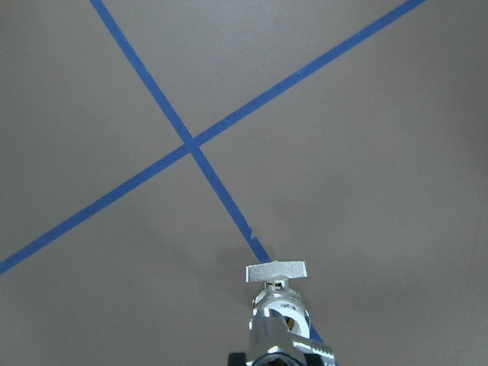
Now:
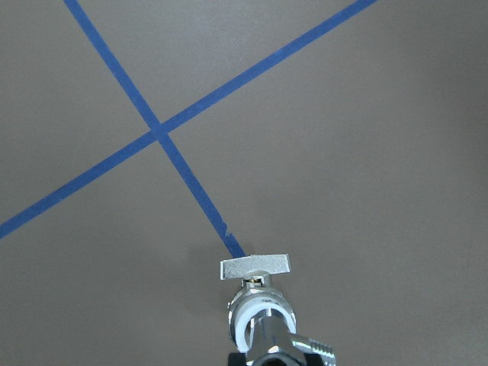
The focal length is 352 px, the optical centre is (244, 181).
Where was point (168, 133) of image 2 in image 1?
[200, 146]
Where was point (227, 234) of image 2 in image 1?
[252, 237]
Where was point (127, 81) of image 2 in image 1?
[163, 99]
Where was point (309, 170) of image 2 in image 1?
[327, 181]
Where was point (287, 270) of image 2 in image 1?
[304, 275]
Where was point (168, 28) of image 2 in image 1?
[199, 48]
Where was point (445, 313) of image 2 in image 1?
[447, 311]
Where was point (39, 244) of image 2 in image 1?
[88, 244]
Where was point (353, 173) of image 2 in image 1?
[367, 184]
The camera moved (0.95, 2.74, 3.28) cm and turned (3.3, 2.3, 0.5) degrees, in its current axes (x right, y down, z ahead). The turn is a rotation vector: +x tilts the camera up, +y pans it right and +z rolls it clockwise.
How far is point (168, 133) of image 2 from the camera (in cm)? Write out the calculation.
Match in image 1: (200, 146)
Lens distortion: small
With the camera's turn undone = (200, 146) rotated by (-3.3, -2.3, -0.5) degrees = (186, 167)
Parallax in y = 167 − 133 = 34 px
Pixels from centre = 167 − 181 = -14 px
Depth = (focal length × move down − pixels from centre × move ahead) ÷ parallax = (352 × 2.74 − (-14) × 3.28) ÷ 34 = (964.48 − (-45.92)) ÷ 34 = 1010.4 ÷ 34 = 29.7 cm
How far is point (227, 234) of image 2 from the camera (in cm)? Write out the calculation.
Match in image 1: (252, 237)
Lens distortion: small
With the camera's turn undone = (252, 237) rotated by (-3.3, -2.3, -0.5) degrees = (238, 258)
Parallax in y = 258 − 234 = 24 px
Pixels from centre = 258 − 181 = 77 px
Depth = (focal length × move down − pixels from centre × move ahead) ÷ parallax = (352 × 2.74 − 77 × 3.28) ÷ 24 = (964.48 − 252.56) ÷ 24 = 711.92 ÷ 24 = 29.7 cm
